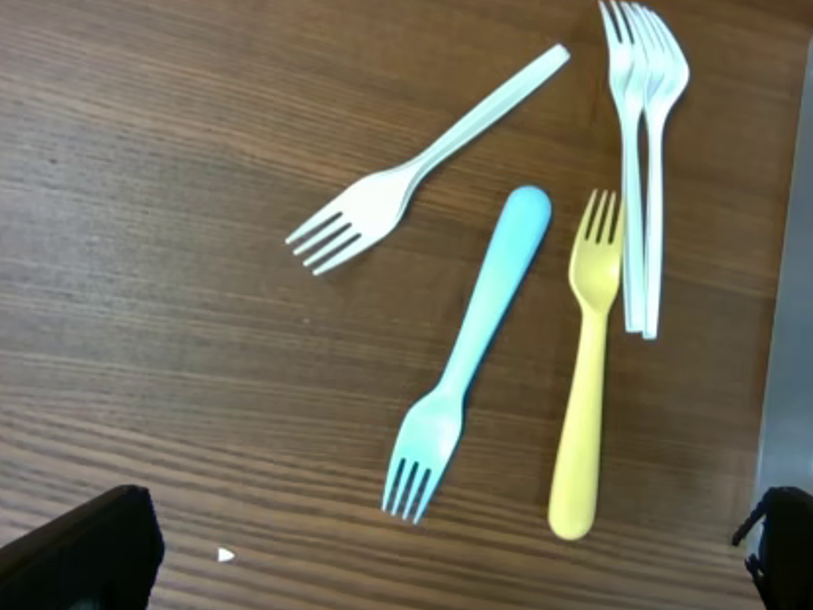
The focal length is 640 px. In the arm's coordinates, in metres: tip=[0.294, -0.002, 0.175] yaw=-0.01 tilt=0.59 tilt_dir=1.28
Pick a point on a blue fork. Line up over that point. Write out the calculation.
Blue fork: pixel (432, 421)
Spot straight below the gripper: (381, 414)
Offset right in the picture ≈ 0.022 m
Offset up in the picture ≈ -0.003 m
Picture right, in the arm's axes = (cos(yaw), sin(yaw)) = (cos(-0.01), sin(-0.01)) = (1.000, -0.010)
Picture up, in the arm's axes = (-sin(yaw), cos(yaw)) = (0.010, 1.000)
Move = offset right · picture right + offset up · picture up = 0.022 · (1.000, -0.010) + (-0.003) · (0.010, 1.000) = (0.022, -0.003) m
New position = tip + move = (0.294, -0.002) + (0.022, -0.003) = (0.316, -0.005) m
Length of the move = √(0.022² + (-0.003)²) = 0.022 m
Lined up before the move (within 0.02 m)? 0.022 ≥ 0.02, so no
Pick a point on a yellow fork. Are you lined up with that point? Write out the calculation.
Yellow fork: pixel (599, 241)
Spot straight below the gripper: (381, 414)
Offset right in the picture ≈ 0.102 m
Offset up in the picture ≈ 0.081 m
Picture right, in the arm's axes = (cos(yaw), sin(yaw)) = (cos(-0.01), sin(-0.01)) = (1.000, -0.010)
Picture up, in the arm's axes = (-sin(yaw), cos(yaw)) = (0.010, 1.000)
Move = offset right · picture right + offset up · picture up = 0.102 · (1.000, -0.010) + 0.081 · (0.010, 1.000) = (0.103, 0.080) m
New position = tip + move = (0.294, -0.002) + (0.103, 0.080) = (0.397, 0.078) m
Length of the move = √(0.103² + 0.080²) = 0.130 m
Lined up (within 0.02 m)? 0.130 ≥ 0.02, so no
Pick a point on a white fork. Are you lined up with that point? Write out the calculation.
White fork: pixel (354, 221)
Spot straight below the gripper: (381, 414)
Offset right in the picture ≈ -0.014 m
Offset up in the picture ≈ 0.085 m
Picture right, in the arm's axes = (cos(yaw), sin(yaw)) = (cos(-0.01), sin(-0.01)) = (1.000, -0.010)
Picture up, in the arm's axes = (-sin(yaw), cos(yaw)) = (0.010, 1.000)
Move = offset right · picture right + offset up · picture up = -0.014 · (1.000, -0.010) + 0.085 · (0.010, 1.000) = (-0.013, 0.085) m
New position = tip + move = (0.294, -0.002) + (-0.013, 0.085) = (0.281, 0.083) m
Length of the move = √((-0.013)² + 0.085²) = 0.086 m
Lined up (within 0.02 m)? 0.086 ≥ 0.02, so no
